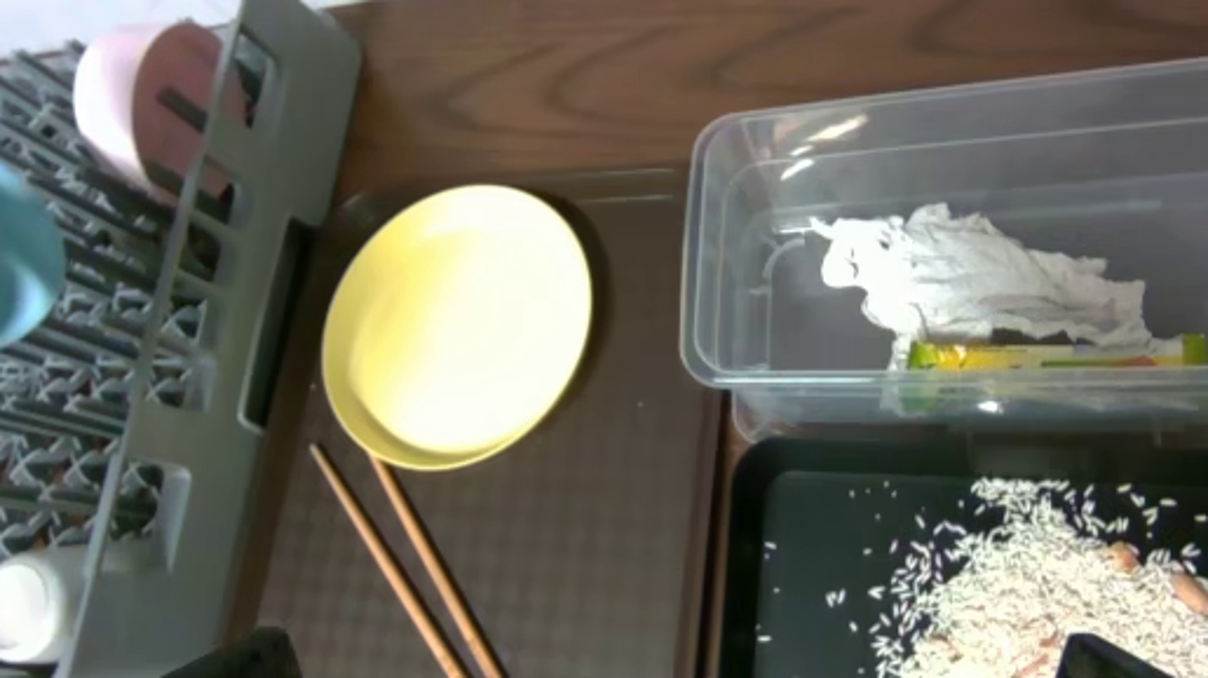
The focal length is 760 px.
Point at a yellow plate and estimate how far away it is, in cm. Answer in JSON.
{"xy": [456, 327], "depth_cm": 48.4}
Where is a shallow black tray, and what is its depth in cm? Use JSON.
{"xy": [796, 512], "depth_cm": 39.5}
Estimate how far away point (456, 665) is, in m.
0.423
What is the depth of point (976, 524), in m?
0.369
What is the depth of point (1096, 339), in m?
0.352
